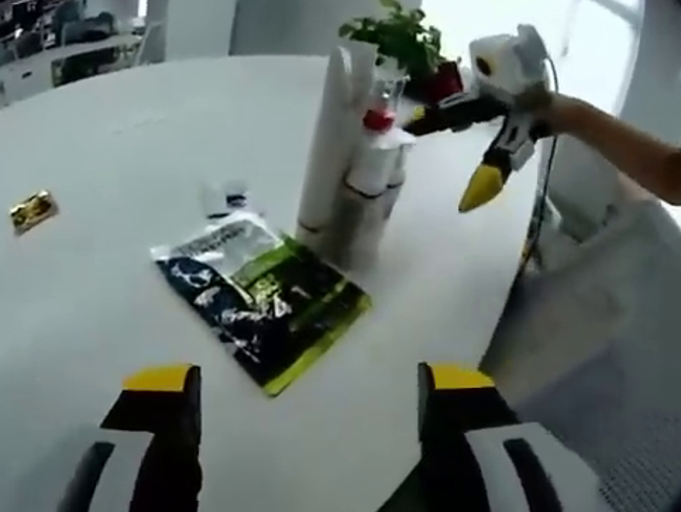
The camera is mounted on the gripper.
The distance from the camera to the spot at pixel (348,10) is 2.031m.
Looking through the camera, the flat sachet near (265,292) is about 0.231m away.
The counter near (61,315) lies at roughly 0.156m from the camera.
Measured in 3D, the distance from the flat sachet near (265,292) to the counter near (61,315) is 0.178m.
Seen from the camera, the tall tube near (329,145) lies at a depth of 0.201m.
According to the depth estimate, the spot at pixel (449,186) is 0.464m from the camera.
